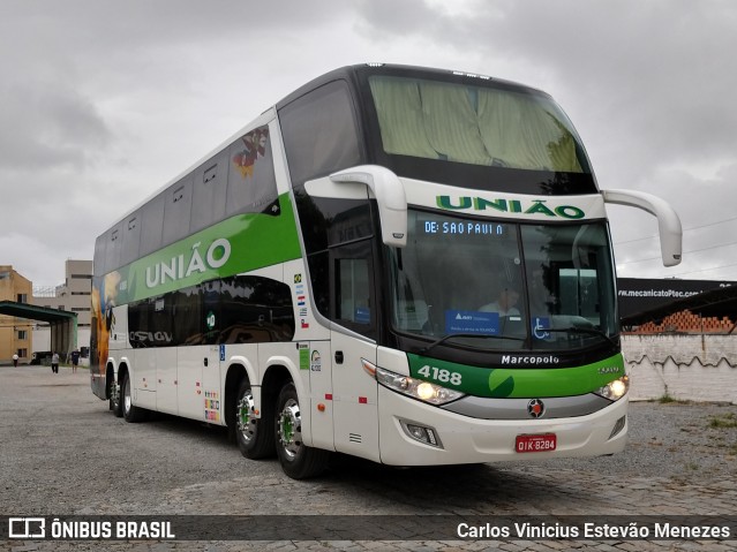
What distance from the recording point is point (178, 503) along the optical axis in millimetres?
7783

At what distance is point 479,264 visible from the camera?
739 centimetres

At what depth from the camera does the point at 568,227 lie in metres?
7.89

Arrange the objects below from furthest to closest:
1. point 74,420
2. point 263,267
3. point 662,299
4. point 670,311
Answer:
point 662,299 > point 670,311 > point 74,420 > point 263,267

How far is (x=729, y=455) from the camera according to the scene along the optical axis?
34.1ft

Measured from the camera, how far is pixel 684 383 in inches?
719

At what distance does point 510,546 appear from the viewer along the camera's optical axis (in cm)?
609

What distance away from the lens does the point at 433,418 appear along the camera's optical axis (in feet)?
22.7

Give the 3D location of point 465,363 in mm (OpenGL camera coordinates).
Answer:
(812, -734, -7039)

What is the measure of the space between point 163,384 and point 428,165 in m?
8.14

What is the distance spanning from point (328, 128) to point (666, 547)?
4.92m

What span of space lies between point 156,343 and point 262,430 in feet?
17.0

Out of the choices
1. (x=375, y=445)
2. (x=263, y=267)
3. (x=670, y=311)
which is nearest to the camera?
(x=375, y=445)

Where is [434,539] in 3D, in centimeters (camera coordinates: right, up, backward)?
(49, -198, -630)

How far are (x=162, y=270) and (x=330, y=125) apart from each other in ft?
22.1

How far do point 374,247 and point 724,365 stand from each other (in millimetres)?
12349

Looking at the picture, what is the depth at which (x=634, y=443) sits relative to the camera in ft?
38.2

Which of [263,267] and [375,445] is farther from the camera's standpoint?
[263,267]

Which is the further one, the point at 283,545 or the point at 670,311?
the point at 670,311

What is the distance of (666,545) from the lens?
19.9 feet

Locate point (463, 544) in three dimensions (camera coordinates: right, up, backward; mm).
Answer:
(691, -1965, -6140)

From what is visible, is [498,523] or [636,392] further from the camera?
[636,392]

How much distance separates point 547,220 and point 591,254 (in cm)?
59
